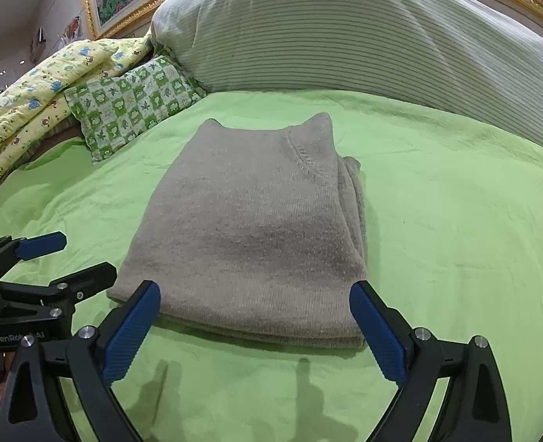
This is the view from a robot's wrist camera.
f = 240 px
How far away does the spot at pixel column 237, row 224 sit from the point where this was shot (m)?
In this image, the depth of the spot at pixel column 237, row 224 is roughly 0.193 meters.

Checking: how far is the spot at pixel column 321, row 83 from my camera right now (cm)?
Seen from the camera, the spot at pixel column 321, row 83 lies at a depth of 43.1 centimeters.

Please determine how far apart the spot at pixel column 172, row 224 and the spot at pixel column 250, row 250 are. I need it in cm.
The real-world distance between the spot at pixel column 172, row 224 and the spot at pixel column 250, row 250 is approximately 7.5 centimeters.

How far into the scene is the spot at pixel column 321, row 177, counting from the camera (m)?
Looking through the camera, the spot at pixel column 321, row 177 is about 0.213 meters away.

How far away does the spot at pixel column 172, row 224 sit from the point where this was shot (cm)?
In camera coordinates, the spot at pixel column 172, row 224 has a depth of 19.7 centimeters.

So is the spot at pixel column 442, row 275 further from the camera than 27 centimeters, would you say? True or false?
False

